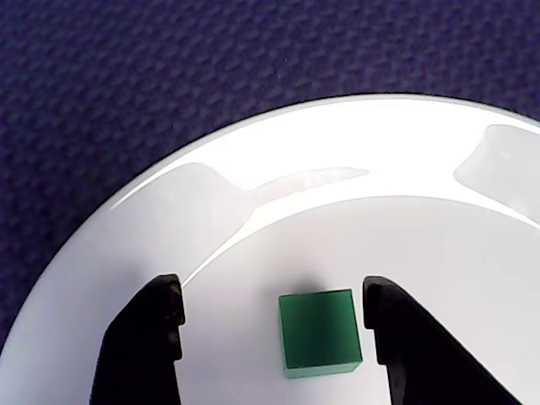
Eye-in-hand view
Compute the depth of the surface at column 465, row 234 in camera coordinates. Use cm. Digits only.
16.1
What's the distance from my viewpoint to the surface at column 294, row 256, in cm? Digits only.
15.0
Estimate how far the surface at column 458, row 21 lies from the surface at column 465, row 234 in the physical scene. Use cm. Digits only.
9.3
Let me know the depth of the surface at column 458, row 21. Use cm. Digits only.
17.9
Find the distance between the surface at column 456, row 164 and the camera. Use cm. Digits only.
15.4
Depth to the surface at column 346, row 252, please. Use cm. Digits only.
15.2
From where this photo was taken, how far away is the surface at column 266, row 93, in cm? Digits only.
16.2
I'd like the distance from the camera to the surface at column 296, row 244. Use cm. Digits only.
15.1
